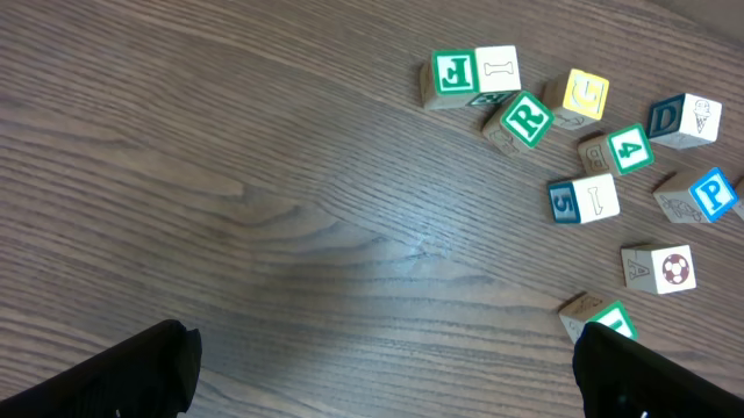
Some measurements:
Q1. Where's the ball cube near (657, 265) relative to the claw, left or right? Tell me briefly.
A1. Right, as far as I can tell.

Q2. How far must you still advance to be level with the ball cube near (657, 265) in centimetres? Roughly is fine. Tell me briefly.
A2. 15 centimetres.

